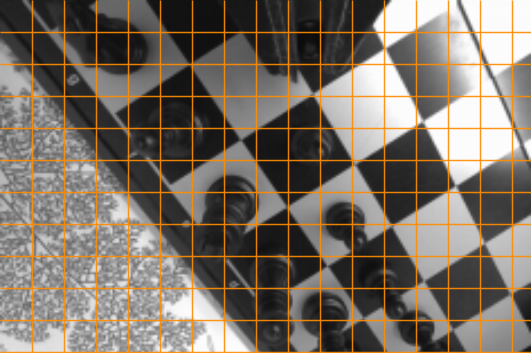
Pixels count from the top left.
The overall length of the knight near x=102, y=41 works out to 1.2 inches.
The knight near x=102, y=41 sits 3.6 inches from the camera.
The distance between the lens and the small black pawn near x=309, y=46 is 3.4 inches.
